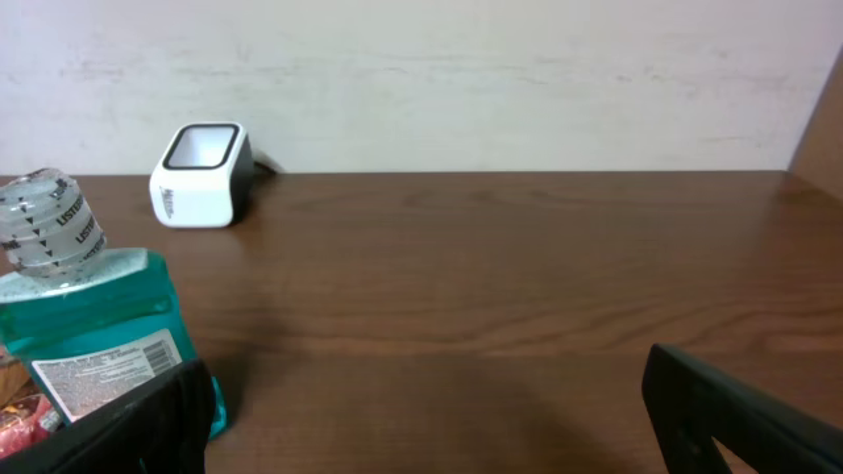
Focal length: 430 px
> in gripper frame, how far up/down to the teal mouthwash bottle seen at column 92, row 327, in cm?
It's 4.3 cm down in the gripper's frame.
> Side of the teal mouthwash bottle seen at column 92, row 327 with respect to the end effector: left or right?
Left, judging by the image.
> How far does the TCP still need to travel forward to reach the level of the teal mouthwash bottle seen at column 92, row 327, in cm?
7.9 cm more.
